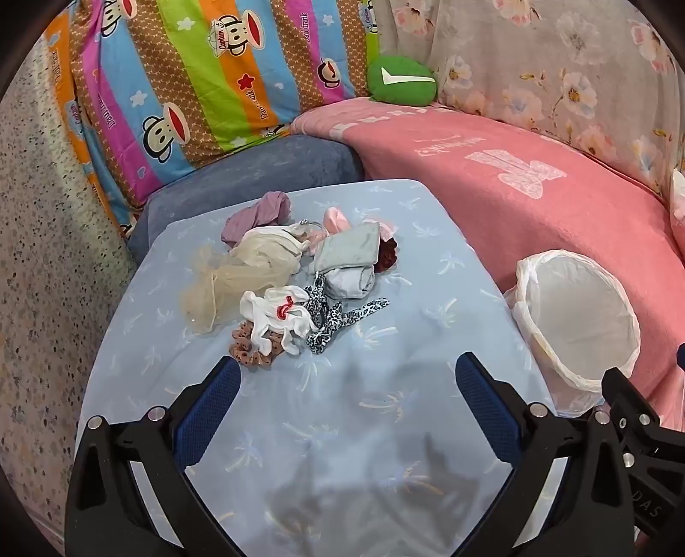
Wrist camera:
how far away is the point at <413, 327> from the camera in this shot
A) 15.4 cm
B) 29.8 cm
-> B) 29.8 cm
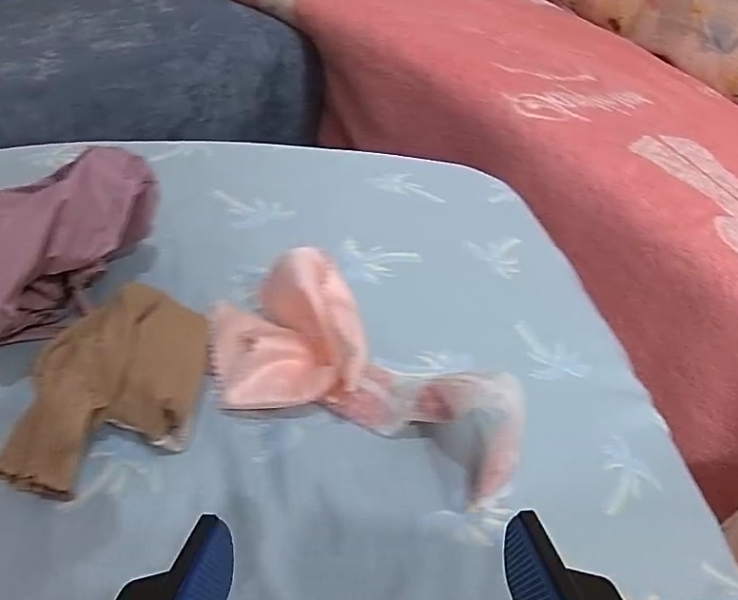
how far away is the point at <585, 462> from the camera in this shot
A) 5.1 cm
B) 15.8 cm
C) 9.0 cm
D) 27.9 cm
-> D) 27.9 cm
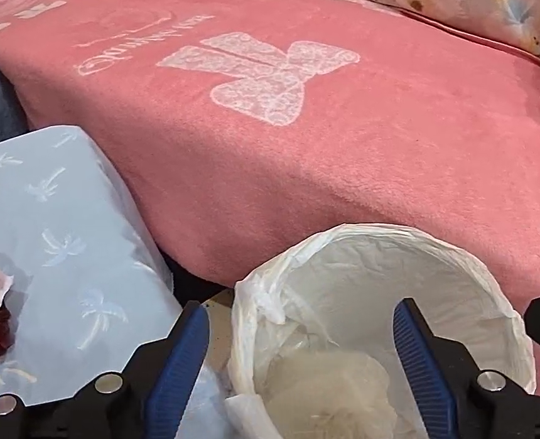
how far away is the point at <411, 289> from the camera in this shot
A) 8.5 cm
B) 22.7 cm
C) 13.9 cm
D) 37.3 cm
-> D) 37.3 cm
